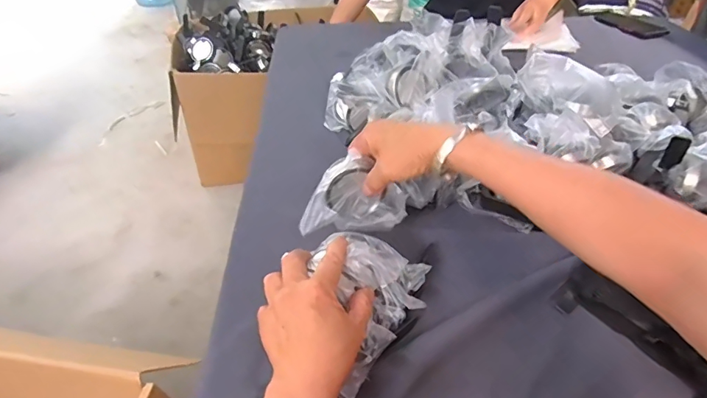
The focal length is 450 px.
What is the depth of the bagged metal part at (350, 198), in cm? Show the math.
Opposite edges: (302, 215), (407, 215)
Actual size ~ 11.2 cm
Size in the image = 407 - 302 = 105 px
Distance = focal length * actual size / size in the image = 450 * 11.2 / 105 = 48.0 cm
